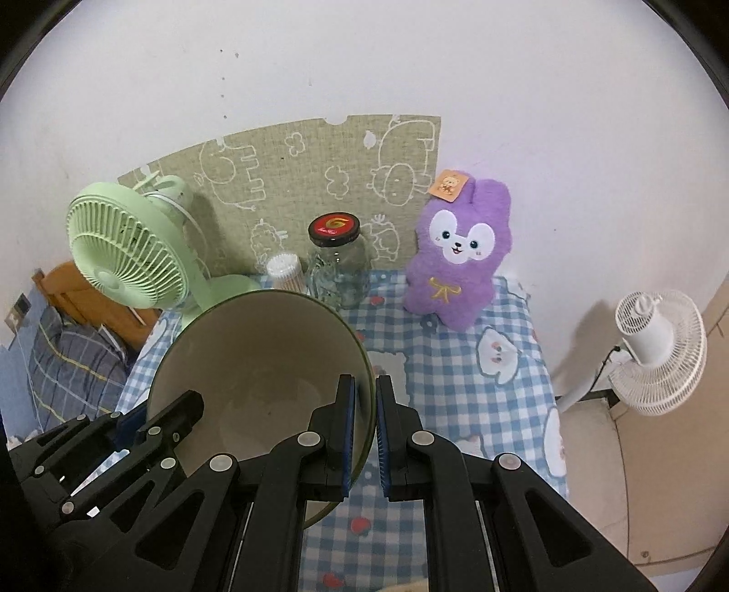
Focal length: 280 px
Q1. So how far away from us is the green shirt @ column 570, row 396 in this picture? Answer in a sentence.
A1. The camera can't see the green shirt from here.

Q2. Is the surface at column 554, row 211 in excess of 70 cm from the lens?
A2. no

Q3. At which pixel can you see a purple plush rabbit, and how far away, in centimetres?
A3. column 456, row 259, 34.8 cm

